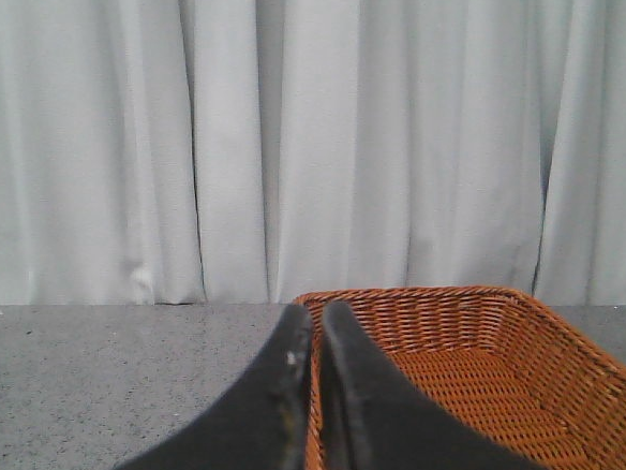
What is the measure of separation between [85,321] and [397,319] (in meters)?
0.366

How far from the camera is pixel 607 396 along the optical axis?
387 millimetres

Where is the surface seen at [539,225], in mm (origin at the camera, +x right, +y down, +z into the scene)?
(287, -12, 671)

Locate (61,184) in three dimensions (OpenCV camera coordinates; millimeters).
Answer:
(-303, -62, 641)

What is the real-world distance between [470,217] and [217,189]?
0.313 metres

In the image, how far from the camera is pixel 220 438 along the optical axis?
0.063 meters

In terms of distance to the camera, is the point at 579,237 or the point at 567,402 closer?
the point at 567,402

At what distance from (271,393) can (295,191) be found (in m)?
0.576

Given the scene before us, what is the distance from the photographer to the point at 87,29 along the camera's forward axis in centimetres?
59.5

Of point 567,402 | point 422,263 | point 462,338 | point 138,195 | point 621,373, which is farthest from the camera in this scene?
point 422,263

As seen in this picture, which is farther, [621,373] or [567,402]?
[567,402]

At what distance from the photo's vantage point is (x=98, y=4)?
594 mm

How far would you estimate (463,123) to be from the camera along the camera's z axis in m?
0.633

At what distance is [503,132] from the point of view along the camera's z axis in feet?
2.055

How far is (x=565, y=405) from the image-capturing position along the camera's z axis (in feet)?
1.379

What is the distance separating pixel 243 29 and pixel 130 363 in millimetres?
377

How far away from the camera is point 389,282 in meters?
0.691

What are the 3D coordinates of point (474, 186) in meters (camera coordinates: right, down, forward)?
(0.197, -0.060, 0.643)

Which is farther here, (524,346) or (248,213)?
(248,213)

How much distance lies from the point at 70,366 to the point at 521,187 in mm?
540

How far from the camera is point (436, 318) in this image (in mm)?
541

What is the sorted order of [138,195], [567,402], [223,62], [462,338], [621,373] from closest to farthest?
[621,373] < [567,402] < [462,338] < [223,62] < [138,195]

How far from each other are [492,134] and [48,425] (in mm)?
539
